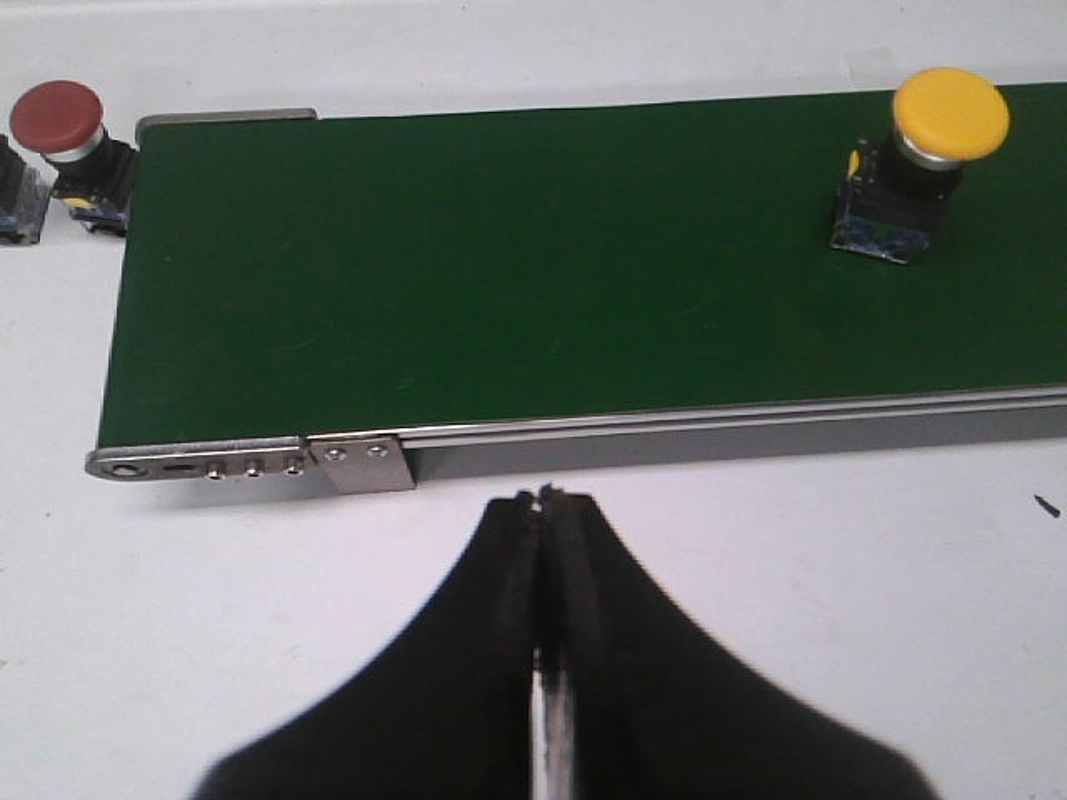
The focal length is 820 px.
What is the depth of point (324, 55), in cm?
46.9
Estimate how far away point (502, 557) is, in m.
0.10
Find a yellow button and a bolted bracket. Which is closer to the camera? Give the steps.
Yellow button: at (951, 112), depth ≈ 29.4 cm
Bolted bracket: at (360, 465), depth ≈ 33.0 cm
Comparison: 29.4 < 33.0
Closer to the camera: yellow button
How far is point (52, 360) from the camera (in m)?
0.39
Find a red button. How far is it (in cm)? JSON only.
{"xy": [57, 115], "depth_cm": 35.5}
